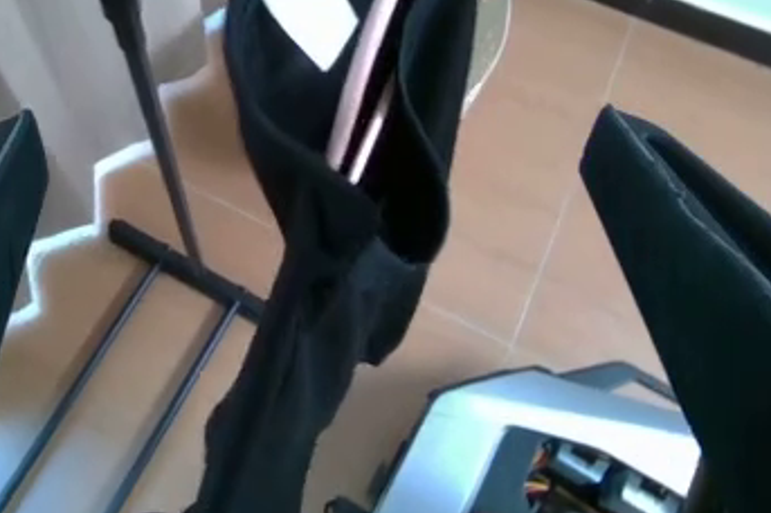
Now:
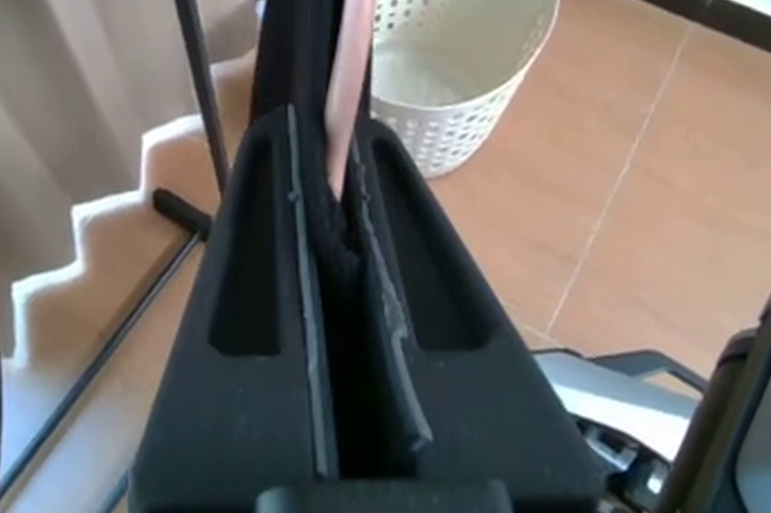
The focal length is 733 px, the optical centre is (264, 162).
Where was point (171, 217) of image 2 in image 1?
[129, 248]
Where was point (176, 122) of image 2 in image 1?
[127, 149]
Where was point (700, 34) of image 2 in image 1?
[642, 30]
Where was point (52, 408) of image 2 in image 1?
[18, 459]
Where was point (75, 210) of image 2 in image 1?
[27, 250]
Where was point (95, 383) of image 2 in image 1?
[61, 430]
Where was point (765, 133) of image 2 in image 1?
[710, 127]
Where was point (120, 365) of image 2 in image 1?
[86, 409]
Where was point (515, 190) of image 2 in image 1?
[474, 198]
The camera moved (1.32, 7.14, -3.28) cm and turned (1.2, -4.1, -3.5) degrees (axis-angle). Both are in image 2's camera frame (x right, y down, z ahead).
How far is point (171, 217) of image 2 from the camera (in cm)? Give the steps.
Match in image 1: (129, 248)
Lens distortion: small
Without the rotation = (129, 248) rotated by (-1.2, 4.1, 3.5) degrees = (177, 256)
Parallax in y = 256 − 217 = 39 px
Pixels from centre = 256 − 162 = 94 px
Depth = (focal length × move down − pixels from centre × move ahead) / parallax = (733 × 7.14 − 94 × (-3.28)) / 39 = (5233.62 − (-308.32)) / 39 = 5541.94 / 39 = 142.1 cm
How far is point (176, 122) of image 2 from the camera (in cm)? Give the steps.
Match in image 1: (127, 149)
Lens distortion: small
Without the rotation = (127, 149) rotated by (-1.2, 4.1, 3.5) degrees = (181, 158)
Parallax in y = 158 − 122 = 36 px
Pixels from centre = 158 − 162 = -4 px
Depth = (focal length × move down − pixels from centre × move ahead) / parallax = (733 × 7.14 − (-4) × (-3.28)) / 36 = (5233.62 − 13.12) / 36 = 5220.5 / 36 = 145.0 cm
